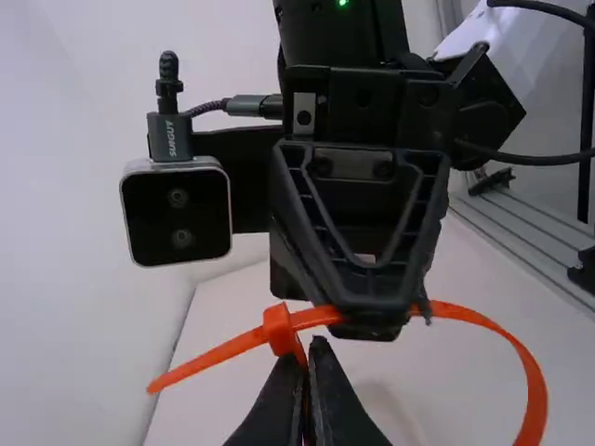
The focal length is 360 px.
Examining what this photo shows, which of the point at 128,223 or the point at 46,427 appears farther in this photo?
the point at 46,427

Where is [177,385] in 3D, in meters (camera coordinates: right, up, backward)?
(-0.230, -0.285, -0.646)

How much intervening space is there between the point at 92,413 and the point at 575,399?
609 mm

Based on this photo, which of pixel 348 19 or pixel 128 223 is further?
pixel 348 19

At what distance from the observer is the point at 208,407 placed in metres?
0.57

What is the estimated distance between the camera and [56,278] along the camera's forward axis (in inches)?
20.81

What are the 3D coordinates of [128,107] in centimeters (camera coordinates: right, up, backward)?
(-38.6, 26.0, -78.6)

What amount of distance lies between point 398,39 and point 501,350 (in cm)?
44.7

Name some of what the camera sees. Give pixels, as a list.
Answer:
- cable tie (278, 325)

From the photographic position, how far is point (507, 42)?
0.23 meters

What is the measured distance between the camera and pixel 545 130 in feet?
2.83

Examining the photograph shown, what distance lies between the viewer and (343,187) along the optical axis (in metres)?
0.13

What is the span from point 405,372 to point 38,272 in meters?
0.53

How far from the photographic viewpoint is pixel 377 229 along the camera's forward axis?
133mm

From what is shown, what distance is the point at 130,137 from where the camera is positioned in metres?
0.81

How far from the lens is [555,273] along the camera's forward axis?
548 millimetres

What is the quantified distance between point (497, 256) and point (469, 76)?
53.2cm

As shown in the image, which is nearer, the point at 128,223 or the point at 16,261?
the point at 128,223
